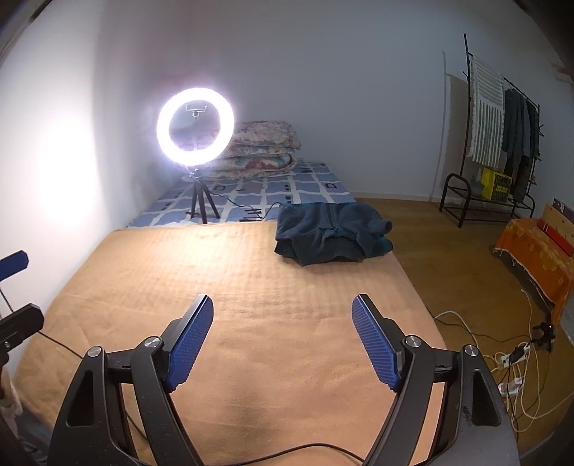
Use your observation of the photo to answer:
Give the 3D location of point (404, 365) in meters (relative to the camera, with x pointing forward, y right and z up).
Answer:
(0.061, 0.045, -0.047)

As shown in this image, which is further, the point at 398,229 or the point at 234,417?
the point at 398,229

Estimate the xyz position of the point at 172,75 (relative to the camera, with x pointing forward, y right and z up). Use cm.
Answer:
(97.5, -68.5, 103.4)

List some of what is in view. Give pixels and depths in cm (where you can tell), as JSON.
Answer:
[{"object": "orange-covered bench", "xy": [538, 251]}, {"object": "garment", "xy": [331, 233], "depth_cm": 51.4}, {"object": "blanket", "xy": [287, 358], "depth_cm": 31.8}, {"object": "clothes rack", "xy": [494, 143]}]

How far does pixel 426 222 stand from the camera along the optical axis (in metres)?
1.398

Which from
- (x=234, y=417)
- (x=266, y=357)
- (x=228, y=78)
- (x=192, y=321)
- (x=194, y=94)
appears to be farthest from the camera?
(x=228, y=78)

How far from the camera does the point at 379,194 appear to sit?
1814mm

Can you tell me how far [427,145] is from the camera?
1.551 m

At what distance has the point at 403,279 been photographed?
464 mm

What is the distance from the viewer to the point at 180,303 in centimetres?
41.8

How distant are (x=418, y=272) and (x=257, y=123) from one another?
120.6cm

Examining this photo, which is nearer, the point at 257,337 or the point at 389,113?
the point at 257,337

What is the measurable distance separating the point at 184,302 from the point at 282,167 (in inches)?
39.34

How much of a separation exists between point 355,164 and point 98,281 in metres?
1.830

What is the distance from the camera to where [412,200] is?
1.803 m

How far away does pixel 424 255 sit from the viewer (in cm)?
104.8

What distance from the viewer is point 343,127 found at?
1522mm

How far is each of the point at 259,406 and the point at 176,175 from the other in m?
1.322
